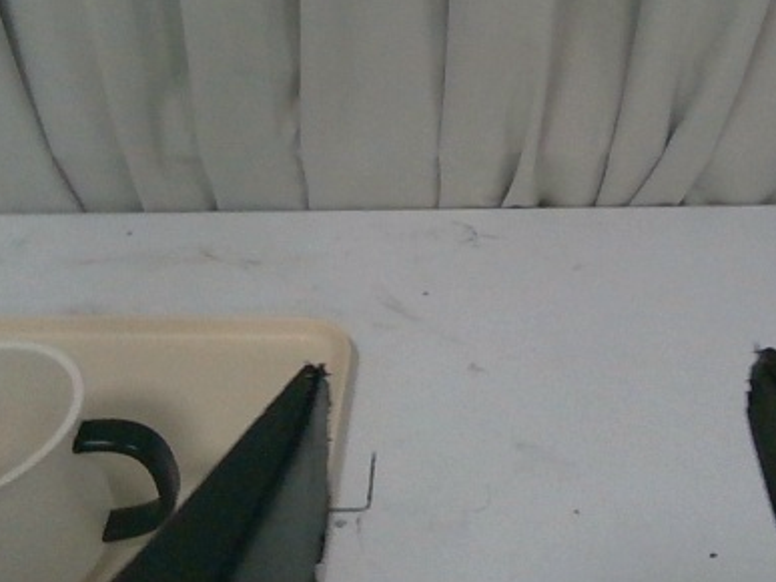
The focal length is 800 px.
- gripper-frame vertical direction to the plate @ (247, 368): down
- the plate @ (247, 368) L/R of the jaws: left
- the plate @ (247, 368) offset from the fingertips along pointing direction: 28.9 centimetres
